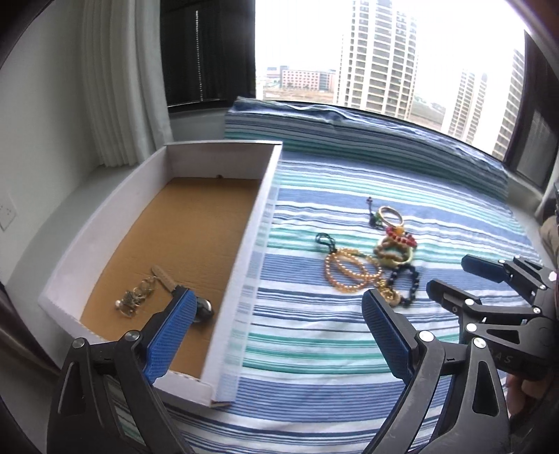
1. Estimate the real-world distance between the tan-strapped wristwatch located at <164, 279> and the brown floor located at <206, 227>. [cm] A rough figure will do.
The segment joining the tan-strapped wristwatch located at <164, 279> and the brown floor located at <206, 227> has a length of 13 cm.
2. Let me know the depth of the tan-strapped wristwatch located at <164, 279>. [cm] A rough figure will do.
The camera is separated from the tan-strapped wristwatch located at <164, 279> by 31 cm.
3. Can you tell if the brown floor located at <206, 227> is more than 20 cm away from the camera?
Yes.
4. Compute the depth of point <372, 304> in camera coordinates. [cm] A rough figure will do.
From the look of it, point <372, 304> is 10 cm from the camera.
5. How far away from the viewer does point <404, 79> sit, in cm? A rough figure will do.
From the viewpoint of this photo, point <404, 79> is 57 cm away.
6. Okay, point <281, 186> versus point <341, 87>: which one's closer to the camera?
Looking at point <281, 186> and point <341, 87>, what sits nearer the lens is point <281, 186>.
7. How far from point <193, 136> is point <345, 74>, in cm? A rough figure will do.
The straight-line distance between point <345, 74> and point <193, 136> is 60 cm.
